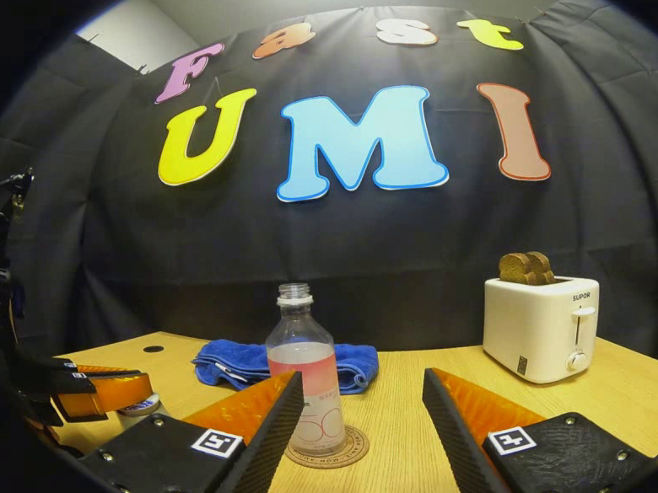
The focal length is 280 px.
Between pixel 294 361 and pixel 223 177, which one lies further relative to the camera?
pixel 223 177

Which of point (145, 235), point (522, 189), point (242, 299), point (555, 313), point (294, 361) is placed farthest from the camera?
point (145, 235)

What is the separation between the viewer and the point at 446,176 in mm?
489

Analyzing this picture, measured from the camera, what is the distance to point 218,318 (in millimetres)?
622

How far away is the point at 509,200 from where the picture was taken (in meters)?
0.46

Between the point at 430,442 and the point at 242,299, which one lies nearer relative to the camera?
the point at 430,442

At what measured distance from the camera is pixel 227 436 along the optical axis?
0.218ft

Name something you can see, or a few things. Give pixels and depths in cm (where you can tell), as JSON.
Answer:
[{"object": "bottle", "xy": [306, 370]}, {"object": "white toaster", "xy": [541, 328], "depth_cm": 24.7}]

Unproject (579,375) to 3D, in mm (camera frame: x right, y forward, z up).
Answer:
(348, 216, -207)

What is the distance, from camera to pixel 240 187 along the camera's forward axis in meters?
0.62

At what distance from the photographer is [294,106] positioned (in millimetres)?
605

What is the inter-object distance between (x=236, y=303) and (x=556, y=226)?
2.448 ft

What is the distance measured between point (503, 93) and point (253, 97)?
0.67 metres

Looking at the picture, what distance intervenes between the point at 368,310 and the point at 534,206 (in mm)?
426

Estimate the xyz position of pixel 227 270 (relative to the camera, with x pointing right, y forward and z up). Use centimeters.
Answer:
(-24.4, 61.9, -6.3)

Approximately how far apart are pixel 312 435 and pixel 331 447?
28mm

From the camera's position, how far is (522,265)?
32.2cm

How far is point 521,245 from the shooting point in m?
0.44
